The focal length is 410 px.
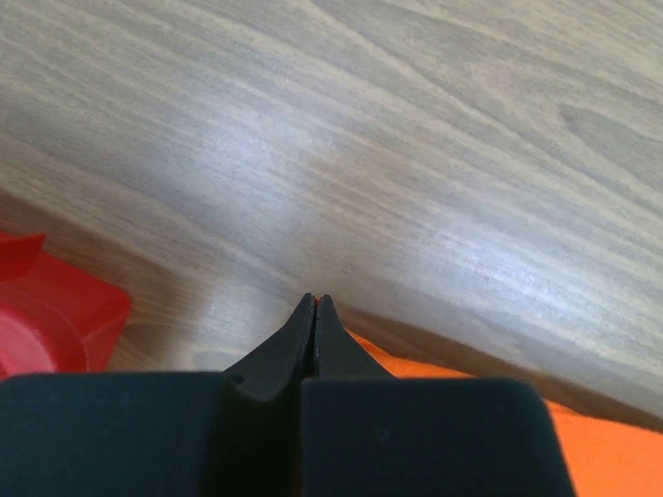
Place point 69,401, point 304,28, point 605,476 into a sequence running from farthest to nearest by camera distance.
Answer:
point 605,476 > point 304,28 > point 69,401

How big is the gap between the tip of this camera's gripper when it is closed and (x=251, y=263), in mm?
46

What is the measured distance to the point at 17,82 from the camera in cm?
16.8

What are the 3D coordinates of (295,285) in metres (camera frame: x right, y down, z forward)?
(-0.017, 0.014, 0.183)

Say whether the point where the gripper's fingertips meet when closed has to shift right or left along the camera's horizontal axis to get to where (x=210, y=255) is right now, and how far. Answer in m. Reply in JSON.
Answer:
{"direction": "left", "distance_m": 0.049}

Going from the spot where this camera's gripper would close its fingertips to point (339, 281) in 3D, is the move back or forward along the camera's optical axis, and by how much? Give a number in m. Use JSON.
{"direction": "forward", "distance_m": 0.033}

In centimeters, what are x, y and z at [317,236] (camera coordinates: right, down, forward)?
(-0.7, -0.7, 17.9)

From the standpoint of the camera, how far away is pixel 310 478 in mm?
29

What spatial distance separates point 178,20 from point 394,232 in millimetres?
126

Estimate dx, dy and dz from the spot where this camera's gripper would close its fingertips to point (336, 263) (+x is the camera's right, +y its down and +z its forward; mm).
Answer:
(7, -14, 32)

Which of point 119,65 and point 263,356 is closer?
point 263,356

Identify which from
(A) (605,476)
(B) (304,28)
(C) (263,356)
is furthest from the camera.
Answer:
(A) (605,476)

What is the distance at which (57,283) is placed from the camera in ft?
0.511

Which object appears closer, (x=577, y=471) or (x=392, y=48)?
(x=392, y=48)

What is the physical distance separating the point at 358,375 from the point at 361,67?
0.442 ft

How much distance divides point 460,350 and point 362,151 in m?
0.101

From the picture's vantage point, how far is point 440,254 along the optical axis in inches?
7.10

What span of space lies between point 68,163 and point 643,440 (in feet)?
0.967

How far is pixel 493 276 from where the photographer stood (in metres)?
0.182

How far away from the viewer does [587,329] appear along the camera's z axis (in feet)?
0.611

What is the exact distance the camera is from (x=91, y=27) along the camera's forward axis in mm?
165

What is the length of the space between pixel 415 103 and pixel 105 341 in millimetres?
159

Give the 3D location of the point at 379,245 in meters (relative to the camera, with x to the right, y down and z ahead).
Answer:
(0.020, -0.003, 0.180)

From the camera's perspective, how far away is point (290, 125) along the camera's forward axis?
0.171 m

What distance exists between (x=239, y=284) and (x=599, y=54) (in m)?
0.182

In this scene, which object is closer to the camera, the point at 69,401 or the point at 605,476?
the point at 69,401

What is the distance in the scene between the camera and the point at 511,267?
7.14 inches
